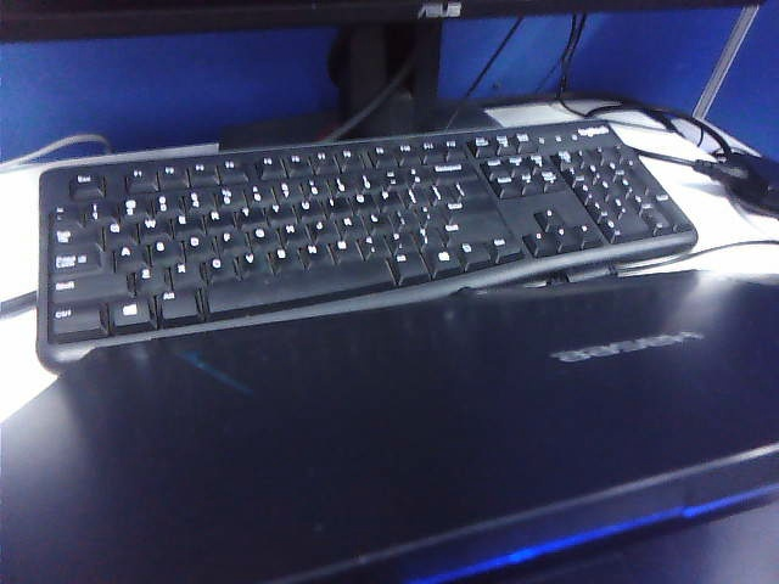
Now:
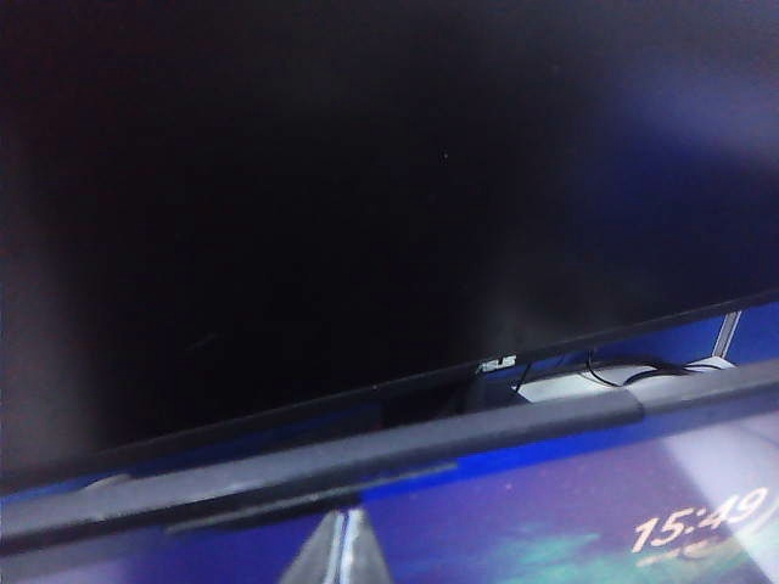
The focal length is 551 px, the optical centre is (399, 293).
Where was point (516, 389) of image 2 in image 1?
[485, 110]
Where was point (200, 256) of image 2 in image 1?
out of view
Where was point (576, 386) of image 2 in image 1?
[545, 115]
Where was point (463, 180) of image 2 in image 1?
out of view
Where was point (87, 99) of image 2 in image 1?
out of view
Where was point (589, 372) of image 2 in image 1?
[560, 104]
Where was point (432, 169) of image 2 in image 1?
out of view
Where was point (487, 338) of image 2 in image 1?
out of view
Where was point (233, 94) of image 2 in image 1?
out of view
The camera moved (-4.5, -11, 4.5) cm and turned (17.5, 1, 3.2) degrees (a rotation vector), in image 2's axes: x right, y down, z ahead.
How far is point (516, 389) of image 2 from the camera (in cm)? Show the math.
Same point in image 1: (485, 110)
Lens distortion: small
Without the rotation = (485, 110) rotated by (-17.5, -1, -3.2) degrees = (466, 281)
Parallax in y = 281 - 389 = -108 px
Pixels from centre = 281 - 293 = -12 px
Depth = (focal length * move down - pixels from centre * move ahead) / parallax = (551 * (-11) - (-12) * 4.5) / (-108) = (-6061 - (-54)) / (-108) = -6007 / (-108) = 55.6 cm
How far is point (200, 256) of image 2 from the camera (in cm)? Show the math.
Same point in image 1: out of view, so can't triangulate
Depth: about 23.4 cm
